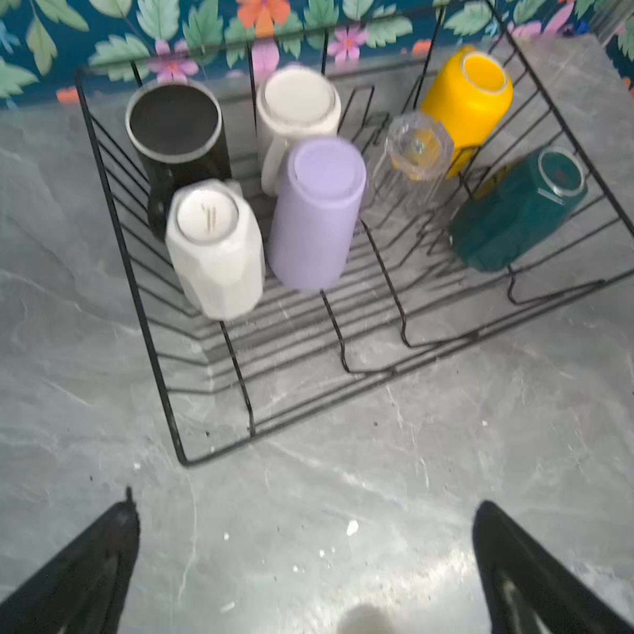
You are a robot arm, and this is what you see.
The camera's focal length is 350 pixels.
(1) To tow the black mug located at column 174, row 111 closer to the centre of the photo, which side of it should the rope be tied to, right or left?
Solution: right
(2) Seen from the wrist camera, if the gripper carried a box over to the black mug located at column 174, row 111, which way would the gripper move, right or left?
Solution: left
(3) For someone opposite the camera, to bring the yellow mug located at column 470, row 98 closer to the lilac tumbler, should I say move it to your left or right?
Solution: right
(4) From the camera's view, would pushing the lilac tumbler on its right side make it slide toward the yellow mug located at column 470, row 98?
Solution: no
